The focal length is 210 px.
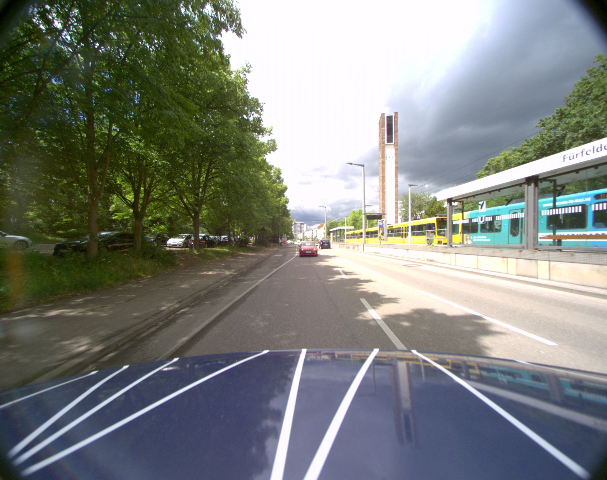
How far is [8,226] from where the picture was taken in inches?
229

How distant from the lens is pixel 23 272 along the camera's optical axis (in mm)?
6131

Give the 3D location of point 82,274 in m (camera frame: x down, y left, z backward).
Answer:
(1.03, 7.15, -6.85)

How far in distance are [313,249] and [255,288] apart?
1300cm

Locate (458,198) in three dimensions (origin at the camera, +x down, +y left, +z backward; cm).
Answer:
(-199, -701, -971)

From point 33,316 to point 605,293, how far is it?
41.9 feet

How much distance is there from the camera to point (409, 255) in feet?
45.0

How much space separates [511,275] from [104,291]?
42.8ft

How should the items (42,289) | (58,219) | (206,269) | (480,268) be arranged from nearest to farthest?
(42,289)
(480,268)
(206,269)
(58,219)

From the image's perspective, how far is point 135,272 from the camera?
8.20 metres

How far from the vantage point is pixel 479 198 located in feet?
28.6

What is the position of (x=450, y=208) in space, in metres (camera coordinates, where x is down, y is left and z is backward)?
(-1.60, -6.97, -10.16)

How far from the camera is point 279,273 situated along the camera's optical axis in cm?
1089

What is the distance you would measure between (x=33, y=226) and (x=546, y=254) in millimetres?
44567

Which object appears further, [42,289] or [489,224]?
[489,224]

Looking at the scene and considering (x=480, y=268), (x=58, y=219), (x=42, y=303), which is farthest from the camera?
(x=58, y=219)

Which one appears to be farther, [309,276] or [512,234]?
[512,234]

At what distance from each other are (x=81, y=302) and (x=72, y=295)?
647 millimetres

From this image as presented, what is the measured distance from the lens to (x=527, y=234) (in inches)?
267

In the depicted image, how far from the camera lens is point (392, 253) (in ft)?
53.2

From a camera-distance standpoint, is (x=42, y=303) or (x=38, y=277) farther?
(x=38, y=277)

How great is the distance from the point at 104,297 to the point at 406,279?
9.77 m

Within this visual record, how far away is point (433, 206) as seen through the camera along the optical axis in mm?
35684
